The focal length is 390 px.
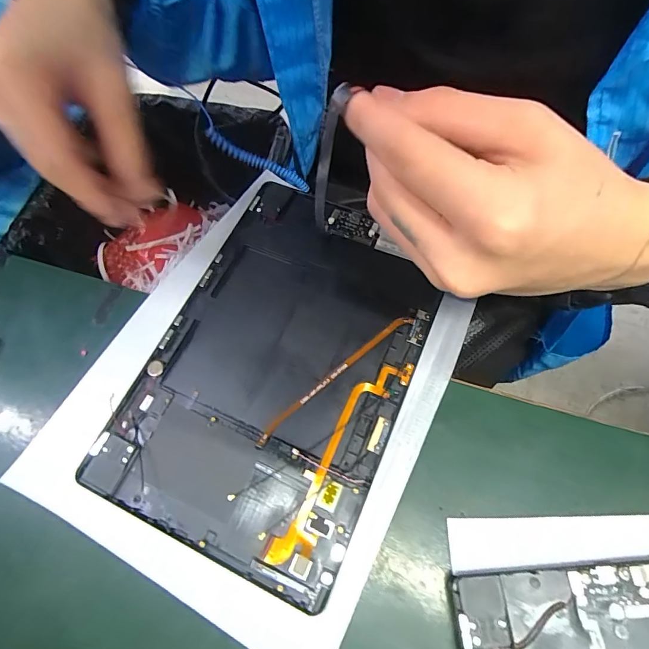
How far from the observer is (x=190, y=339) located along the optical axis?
258mm

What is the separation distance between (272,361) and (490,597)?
169 mm

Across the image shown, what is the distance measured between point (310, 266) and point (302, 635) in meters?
0.21

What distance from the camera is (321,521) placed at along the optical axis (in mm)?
210

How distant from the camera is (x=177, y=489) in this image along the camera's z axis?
0.723ft

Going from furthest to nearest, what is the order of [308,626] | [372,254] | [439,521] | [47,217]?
[47,217] → [372,254] → [439,521] → [308,626]

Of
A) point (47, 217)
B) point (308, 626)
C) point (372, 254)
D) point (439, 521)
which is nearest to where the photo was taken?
point (308, 626)

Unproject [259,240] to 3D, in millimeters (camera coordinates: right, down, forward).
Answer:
(-48, -61, 287)

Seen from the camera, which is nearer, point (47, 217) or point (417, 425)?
point (417, 425)

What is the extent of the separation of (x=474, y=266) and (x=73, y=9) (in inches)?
10.18

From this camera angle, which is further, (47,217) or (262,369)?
(47,217)

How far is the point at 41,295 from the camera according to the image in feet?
0.93

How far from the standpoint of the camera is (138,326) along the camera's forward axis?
0.27 m

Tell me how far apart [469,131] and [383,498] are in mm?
184

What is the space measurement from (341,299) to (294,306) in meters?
0.03

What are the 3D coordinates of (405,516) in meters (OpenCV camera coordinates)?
(0.044, 0.105, 0.213)

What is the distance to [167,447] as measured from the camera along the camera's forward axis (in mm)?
230

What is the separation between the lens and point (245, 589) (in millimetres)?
197

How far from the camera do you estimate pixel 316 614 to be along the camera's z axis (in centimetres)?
19.2

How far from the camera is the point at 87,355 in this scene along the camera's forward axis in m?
0.26

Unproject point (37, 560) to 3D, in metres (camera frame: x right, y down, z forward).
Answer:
(-0.158, 0.130, 0.218)

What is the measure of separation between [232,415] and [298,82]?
0.24 meters

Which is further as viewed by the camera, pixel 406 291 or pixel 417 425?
pixel 406 291
